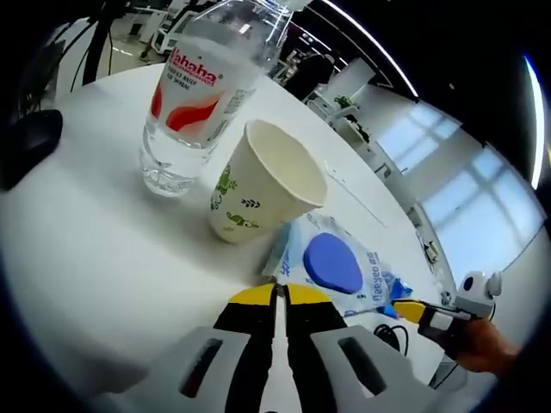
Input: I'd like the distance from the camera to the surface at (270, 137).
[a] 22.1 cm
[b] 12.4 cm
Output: [b] 12.4 cm
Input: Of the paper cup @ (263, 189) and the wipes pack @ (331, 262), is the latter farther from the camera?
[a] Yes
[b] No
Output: [a] Yes
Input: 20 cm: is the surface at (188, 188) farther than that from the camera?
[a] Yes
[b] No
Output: [b] No
